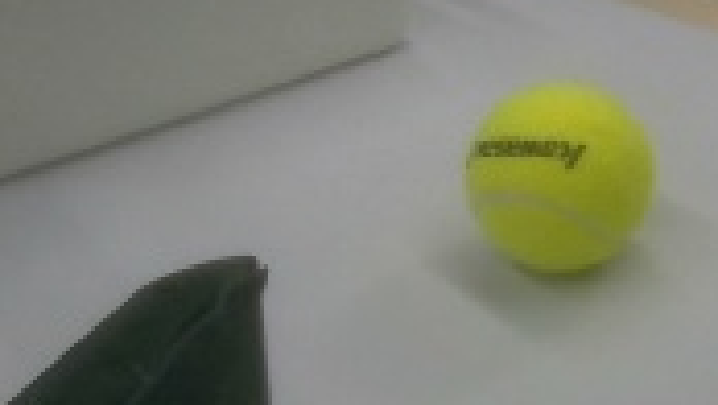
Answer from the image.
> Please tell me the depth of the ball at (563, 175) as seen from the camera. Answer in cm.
28.7 cm.
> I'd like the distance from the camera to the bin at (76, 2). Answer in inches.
15.8 in.
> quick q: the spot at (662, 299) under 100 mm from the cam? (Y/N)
N.
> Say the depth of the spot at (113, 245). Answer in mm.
373 mm.
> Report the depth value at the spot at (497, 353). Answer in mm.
296 mm.
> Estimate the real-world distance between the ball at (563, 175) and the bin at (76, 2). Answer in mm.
225 mm.
